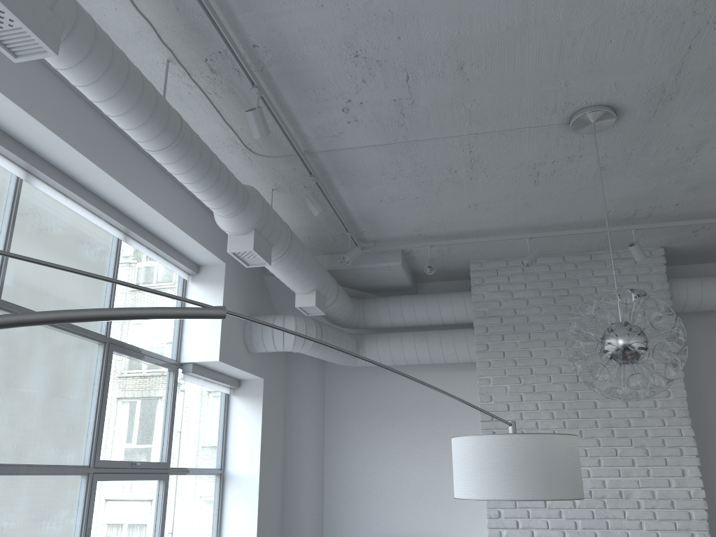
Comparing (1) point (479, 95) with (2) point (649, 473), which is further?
(2) point (649, 473)

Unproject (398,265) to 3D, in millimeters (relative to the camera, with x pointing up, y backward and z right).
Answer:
(28, -5426, 358)

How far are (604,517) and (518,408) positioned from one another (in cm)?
103

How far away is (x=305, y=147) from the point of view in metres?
3.75

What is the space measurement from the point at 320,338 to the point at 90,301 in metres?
19.0

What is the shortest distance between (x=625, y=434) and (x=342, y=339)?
2.46 metres

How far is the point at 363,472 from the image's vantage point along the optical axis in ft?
19.5

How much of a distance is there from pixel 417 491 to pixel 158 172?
12.2ft

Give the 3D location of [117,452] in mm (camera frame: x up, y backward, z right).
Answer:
(-9700, -32770, -12730)

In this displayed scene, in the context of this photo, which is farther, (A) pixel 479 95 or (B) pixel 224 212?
(B) pixel 224 212

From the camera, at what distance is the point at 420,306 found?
5.81m

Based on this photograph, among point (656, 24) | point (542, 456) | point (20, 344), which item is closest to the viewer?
point (542, 456)

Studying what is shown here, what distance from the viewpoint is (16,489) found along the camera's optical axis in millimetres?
18345

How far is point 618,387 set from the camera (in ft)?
9.52

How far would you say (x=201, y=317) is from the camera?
4.59 feet

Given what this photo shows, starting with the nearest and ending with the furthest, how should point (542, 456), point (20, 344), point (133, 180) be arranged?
point (542, 456)
point (133, 180)
point (20, 344)

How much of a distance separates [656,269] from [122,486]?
3352cm

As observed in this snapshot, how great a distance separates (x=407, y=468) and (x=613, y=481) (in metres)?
1.83

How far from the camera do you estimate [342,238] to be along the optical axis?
520 cm

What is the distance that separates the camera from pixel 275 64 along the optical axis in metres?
2.99

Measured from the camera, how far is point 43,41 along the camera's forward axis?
6.48 feet

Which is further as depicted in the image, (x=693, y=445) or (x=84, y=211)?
(x=693, y=445)

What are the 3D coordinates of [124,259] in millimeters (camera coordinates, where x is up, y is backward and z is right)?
(519, -34090, -12859)
